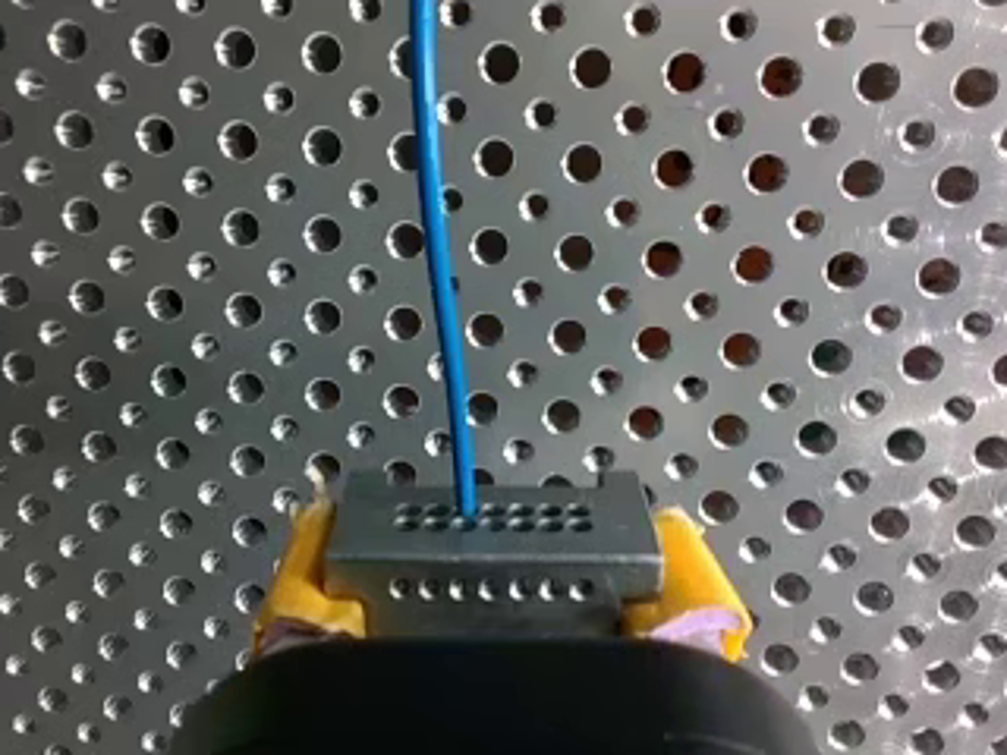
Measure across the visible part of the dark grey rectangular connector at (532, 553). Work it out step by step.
True size ≈ 4.0 cm
Edges: (328, 553), (659, 553)
Size in pixels = 659 − 328 = 331 px
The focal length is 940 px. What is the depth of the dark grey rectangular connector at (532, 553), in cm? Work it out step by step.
Distance from the camera = focal length × true size ÷ size in pixels = 940 × 4.0 ÷ 331 = 11.4 cm
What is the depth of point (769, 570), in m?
0.237
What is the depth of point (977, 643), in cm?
23.7
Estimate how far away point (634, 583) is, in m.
0.114
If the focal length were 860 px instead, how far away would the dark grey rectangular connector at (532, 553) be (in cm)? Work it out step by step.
Distance from the camera = focal length × true size ÷ size in pixels = 860 × 4.0 ÷ 331 = 10.4 cm
